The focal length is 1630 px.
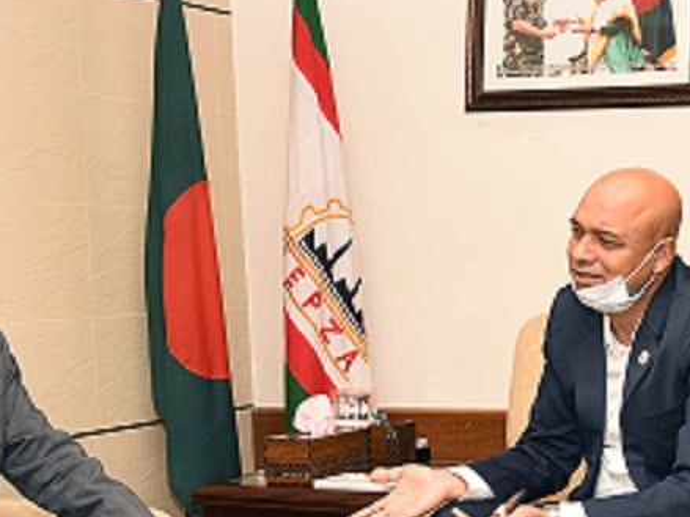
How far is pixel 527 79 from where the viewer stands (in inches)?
185

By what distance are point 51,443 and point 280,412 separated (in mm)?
2063

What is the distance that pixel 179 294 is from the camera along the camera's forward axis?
460cm

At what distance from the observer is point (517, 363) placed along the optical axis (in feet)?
13.6

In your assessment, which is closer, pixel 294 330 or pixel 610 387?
pixel 610 387

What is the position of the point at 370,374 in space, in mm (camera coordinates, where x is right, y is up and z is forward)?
(74, -344, 4830)

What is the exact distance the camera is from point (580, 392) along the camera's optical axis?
3378 mm

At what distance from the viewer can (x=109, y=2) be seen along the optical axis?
15.5 ft

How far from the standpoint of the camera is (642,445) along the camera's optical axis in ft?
10.8

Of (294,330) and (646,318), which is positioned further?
(294,330)

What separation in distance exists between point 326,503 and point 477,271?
106 centimetres

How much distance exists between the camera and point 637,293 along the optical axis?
3305 mm

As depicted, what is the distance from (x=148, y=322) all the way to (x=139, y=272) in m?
0.16

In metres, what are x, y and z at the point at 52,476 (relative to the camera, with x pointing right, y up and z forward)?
(-0.57, -0.43, 3.14)

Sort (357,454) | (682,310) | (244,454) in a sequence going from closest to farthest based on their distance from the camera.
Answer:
(682,310)
(357,454)
(244,454)

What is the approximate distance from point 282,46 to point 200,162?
0.66 m

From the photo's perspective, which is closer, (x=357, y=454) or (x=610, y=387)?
(x=610, y=387)

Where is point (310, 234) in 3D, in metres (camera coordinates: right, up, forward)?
(-0.10, 0.07, 4.78)

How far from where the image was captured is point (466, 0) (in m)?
4.82

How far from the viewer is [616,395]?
11.0 ft

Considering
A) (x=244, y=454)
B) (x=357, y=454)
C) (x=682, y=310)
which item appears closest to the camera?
(x=682, y=310)

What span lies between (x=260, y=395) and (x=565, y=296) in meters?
1.96

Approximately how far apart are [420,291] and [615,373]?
5.17 feet
